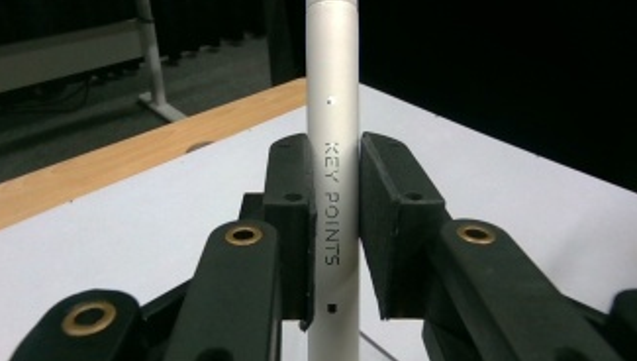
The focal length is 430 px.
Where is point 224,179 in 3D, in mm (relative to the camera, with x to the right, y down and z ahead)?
(-90, -1, 406)

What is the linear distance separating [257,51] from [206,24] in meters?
0.349

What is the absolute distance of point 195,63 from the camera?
2.410 meters

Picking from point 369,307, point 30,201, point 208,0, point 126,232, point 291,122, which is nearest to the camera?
point 369,307

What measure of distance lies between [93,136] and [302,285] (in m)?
1.893

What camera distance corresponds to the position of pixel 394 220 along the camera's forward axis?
7.2cm

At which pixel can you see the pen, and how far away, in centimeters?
(332, 152), 9.8 centimeters

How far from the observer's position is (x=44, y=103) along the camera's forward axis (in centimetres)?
193.1

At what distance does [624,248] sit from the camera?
0.362 metres

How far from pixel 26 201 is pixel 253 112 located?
277 mm

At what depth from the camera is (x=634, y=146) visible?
64.3cm

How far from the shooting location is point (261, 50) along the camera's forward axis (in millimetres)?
2633

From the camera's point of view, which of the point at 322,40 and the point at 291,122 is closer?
the point at 322,40

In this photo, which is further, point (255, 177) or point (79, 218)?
point (255, 177)

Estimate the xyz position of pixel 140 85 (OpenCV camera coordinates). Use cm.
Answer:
(-90.1, -48.0, 212.5)

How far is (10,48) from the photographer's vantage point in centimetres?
142.3

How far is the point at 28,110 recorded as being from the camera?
185.6 centimetres

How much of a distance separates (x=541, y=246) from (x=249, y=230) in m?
0.354
